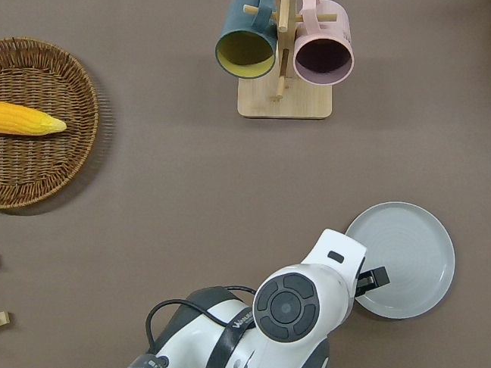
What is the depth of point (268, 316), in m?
0.537
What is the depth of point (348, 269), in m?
0.671
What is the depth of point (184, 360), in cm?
57.7
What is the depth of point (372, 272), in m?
0.763
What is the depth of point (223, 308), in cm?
60.6
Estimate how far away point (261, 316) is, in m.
0.540
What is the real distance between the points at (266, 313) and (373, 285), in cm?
25.9
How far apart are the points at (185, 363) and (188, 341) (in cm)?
2.6
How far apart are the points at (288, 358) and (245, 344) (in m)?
0.059
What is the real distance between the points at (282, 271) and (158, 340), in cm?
15.2
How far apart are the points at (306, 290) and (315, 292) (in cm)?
1.0
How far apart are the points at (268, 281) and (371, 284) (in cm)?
25.3
